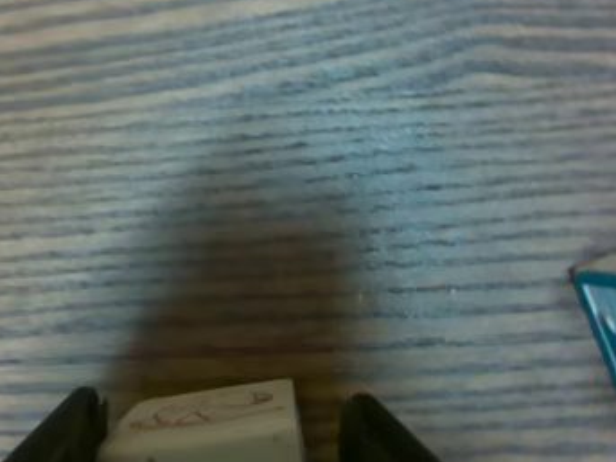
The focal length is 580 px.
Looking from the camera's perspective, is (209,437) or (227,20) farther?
(227,20)

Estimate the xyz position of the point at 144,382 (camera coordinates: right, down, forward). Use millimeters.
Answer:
(-32, 29, 110)

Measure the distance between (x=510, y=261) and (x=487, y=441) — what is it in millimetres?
33

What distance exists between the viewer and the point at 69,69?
112 mm

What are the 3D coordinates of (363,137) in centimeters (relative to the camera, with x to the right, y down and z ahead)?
(1.0, -1.8, 11.4)

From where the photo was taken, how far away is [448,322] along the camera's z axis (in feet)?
0.371

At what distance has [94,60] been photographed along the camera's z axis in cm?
11.3

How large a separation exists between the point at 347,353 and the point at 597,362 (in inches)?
1.78

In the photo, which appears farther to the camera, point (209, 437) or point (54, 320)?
point (54, 320)

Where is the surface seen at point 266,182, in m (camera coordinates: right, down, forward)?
(-0.008, -0.009, 0.113)

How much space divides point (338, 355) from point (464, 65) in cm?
6.0

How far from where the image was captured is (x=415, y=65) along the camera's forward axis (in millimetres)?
115

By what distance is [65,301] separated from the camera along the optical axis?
110 mm

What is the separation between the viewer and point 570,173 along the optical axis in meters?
0.115

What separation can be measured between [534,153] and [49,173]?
0.094 meters

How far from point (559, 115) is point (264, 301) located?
66mm

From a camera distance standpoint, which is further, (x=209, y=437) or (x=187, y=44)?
(x=187, y=44)

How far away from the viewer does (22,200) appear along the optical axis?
0.364ft

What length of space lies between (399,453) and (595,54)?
0.086 meters

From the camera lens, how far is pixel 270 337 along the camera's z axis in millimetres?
112

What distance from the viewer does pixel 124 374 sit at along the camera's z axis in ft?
0.362
